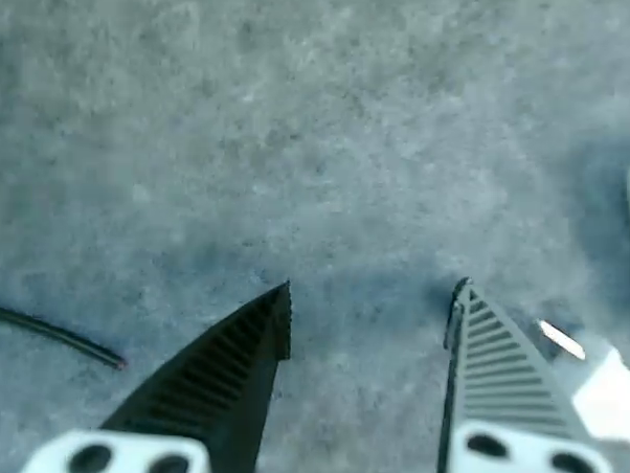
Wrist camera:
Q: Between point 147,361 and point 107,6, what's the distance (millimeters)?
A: Just about 112 mm.
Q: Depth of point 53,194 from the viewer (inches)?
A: 6.1 in or so.
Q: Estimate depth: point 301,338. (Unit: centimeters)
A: The depth is 14.8 cm.
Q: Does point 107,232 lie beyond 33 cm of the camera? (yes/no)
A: No.
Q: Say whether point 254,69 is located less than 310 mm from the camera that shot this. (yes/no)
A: Yes.
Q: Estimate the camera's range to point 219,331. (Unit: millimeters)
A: Looks like 110 mm.
